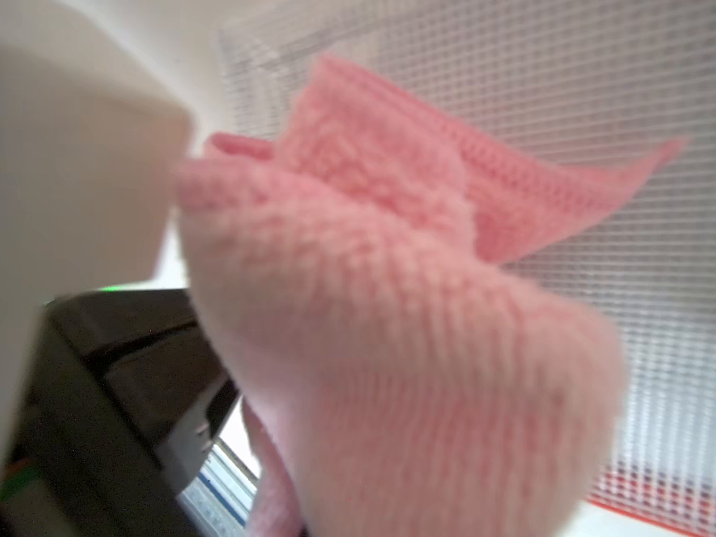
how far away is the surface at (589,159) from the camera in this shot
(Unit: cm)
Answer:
7.7 cm
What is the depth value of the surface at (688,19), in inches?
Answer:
2.5 in
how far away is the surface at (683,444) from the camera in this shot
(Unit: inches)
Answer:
3.4 in
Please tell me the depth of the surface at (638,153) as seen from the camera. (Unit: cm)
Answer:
7.3 cm
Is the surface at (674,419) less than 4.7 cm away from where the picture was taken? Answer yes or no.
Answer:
no
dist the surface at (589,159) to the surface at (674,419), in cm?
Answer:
7.6 cm
